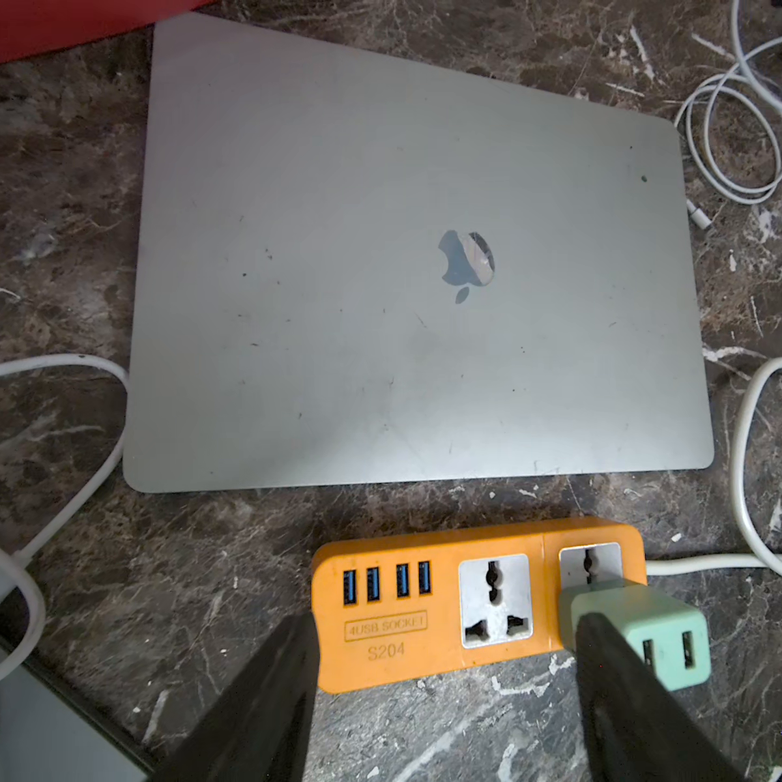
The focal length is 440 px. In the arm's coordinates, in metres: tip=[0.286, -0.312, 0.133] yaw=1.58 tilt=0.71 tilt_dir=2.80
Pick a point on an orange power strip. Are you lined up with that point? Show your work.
Orange power strip: pixel (432, 550)
Where the gripper would land if lowered straight down: (379, 564)
Gap right in the image ≈ 0.022 m
Gap up in the image ≈ 0.004 m
Image right, in the arm's axes = (cos(yaw), sin(yaw)) = (cos(1.58), sin(1.58)) = (-0.009, 1.000)
Image up, in the arm's axes = (-sin(yaw), cos(yaw)) = (-1.000, -0.009)
Move = gap right × image right + gap up × image up = 0.022 × (-0.009, 1.000) + 0.004 × (-1.000, -0.009) = (-0.004, 0.022) m
Goal = tip + move = (0.286, -0.312) + (-0.004, 0.022) = (0.282, -0.290) m
Distance to move = √((-0.004)² + 0.022²) = 0.022 m
Lined up (within 0.02 m)? 0.022 ≥ 0.02, so no
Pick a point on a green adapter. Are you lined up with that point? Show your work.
Green adapter: pixel (655, 637)
Where the gripper would land if lowered straight down: (379, 564)
Gap right in the image ≈ 0.096 m
Gap up in the image ≈ -0.022 m
Image right, in the arm's axes = (cos(yaw), sin(yaw)) = (cos(1.58), sin(1.58)) = (-0.009, 1.000)
Image up, in the arm's axes = (-sin(yaw), cos(yaw)) = (-1.000, -0.009)
Move = gap right × image right + gap up × image up = 0.096 × (-0.009, 1.000) + (-0.022) × (-1.000, -0.009) = (0.021, 0.096) m
Goal = tip + move = (0.286, -0.312) + (0.021, 0.096) = (0.307, -0.216) m
Distance to move = √(0.021² + 0.096²) = 0.098 m
Lined up (within 0.02 m)? 0.098 ≥ 0.02, so no
